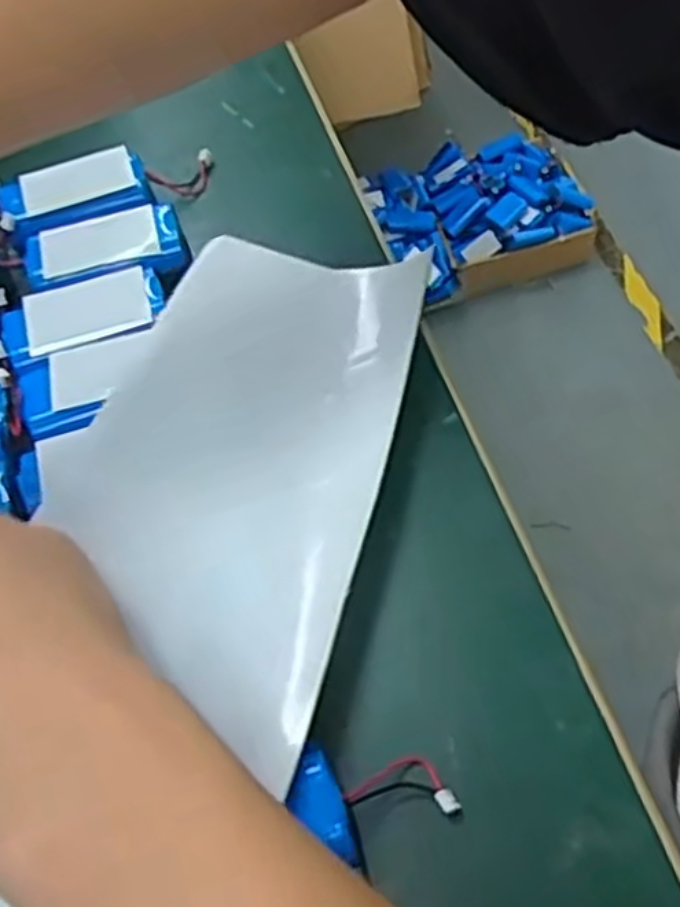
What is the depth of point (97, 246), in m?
0.417
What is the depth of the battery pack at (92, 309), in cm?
40.0
